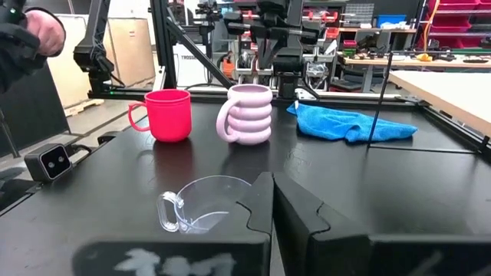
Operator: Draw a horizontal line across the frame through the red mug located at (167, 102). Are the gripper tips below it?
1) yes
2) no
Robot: 1
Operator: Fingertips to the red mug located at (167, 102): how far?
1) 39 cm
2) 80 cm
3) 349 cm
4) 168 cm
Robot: 1
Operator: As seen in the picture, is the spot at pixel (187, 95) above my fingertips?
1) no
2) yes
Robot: 2
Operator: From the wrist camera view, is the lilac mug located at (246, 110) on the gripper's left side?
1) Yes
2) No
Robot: 1
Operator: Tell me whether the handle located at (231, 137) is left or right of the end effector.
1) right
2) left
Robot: 2
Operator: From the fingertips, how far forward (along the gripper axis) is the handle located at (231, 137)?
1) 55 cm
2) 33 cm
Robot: 2
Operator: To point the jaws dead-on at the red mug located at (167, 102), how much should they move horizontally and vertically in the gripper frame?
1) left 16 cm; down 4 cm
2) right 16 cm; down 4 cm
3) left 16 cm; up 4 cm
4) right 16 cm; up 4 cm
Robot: 1
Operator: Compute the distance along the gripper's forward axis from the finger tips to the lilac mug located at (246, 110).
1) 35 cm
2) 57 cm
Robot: 1
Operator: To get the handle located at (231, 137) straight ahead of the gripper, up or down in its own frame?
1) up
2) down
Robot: 2
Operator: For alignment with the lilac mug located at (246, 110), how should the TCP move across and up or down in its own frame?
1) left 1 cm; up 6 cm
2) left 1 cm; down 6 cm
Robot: 2
